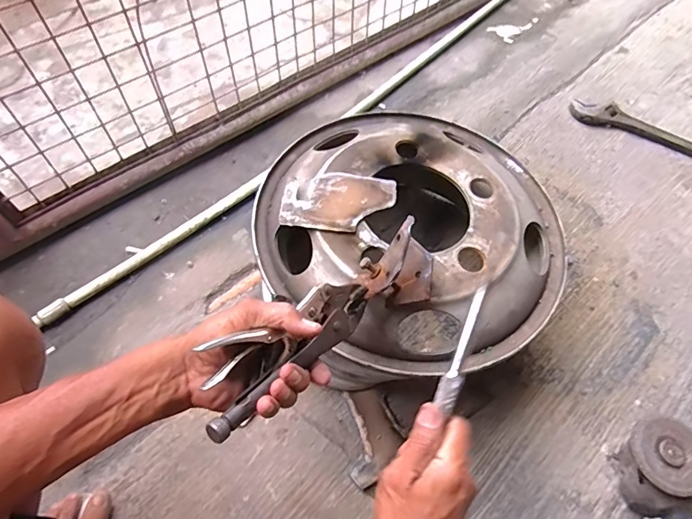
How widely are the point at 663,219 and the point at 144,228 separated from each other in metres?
1.015

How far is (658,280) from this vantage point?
0.807m

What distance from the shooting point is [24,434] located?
0.973 ft

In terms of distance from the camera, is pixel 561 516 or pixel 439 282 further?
pixel 561 516

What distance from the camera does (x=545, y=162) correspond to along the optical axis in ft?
3.116

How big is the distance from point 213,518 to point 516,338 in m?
0.466

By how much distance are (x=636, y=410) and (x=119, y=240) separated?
91.2 centimetres

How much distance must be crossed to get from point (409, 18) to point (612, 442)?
101.1 cm

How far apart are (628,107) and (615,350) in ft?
2.127

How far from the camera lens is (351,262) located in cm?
53.5

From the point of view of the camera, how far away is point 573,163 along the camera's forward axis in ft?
3.122

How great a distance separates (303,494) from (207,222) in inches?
19.45

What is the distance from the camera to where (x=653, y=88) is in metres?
1.095

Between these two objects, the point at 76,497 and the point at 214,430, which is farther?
the point at 76,497

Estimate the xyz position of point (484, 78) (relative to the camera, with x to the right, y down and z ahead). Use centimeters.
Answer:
(33.6, -44.0, 106.6)

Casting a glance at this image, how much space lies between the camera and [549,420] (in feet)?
2.189

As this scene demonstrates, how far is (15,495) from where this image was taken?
11.66 inches

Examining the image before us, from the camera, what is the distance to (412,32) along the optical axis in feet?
3.658

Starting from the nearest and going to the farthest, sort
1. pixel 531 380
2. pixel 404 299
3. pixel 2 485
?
pixel 2 485 → pixel 404 299 → pixel 531 380

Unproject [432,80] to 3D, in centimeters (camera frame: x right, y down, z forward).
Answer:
(21.3, -44.1, 107.7)

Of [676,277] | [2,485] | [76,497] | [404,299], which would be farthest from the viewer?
[676,277]

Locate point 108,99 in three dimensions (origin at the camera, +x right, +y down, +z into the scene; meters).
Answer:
(-0.525, -0.353, 0.960)

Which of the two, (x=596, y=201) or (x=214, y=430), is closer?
(x=214, y=430)
